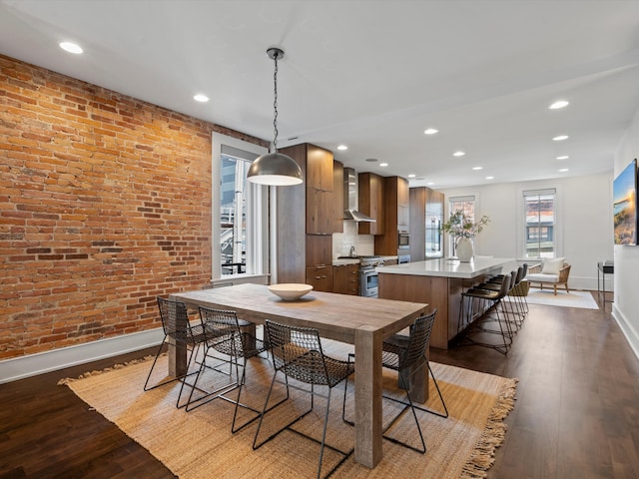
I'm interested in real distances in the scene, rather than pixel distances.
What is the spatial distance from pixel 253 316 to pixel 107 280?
204cm

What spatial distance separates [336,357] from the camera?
11.6 ft

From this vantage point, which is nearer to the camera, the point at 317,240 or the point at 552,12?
the point at 552,12

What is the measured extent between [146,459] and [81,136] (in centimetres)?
298

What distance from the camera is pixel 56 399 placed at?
260cm

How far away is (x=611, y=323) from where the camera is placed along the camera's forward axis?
190 inches

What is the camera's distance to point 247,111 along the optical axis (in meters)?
4.10

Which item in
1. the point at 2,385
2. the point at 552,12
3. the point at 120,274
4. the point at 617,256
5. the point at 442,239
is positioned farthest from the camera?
the point at 442,239

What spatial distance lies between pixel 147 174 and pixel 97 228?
808 millimetres

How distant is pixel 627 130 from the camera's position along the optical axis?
14.6 ft

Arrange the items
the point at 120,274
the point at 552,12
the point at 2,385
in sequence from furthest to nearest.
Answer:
the point at 120,274 > the point at 2,385 > the point at 552,12

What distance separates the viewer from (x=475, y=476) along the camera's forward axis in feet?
5.74

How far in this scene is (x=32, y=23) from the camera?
244cm

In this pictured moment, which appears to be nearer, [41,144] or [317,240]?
[41,144]

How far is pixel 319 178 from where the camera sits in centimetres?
543

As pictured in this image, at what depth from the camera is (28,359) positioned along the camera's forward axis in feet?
9.82

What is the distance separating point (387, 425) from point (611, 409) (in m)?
1.65

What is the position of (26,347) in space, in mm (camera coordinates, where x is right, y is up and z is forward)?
(-2576, -952, 2986)

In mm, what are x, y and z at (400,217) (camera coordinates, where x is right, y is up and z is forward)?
(1907, 526, 7961)

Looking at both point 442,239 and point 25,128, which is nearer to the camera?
point 25,128

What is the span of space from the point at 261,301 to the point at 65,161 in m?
2.35

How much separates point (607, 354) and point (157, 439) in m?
4.29

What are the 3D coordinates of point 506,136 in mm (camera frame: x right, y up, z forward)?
(2695, 1487, 4891)
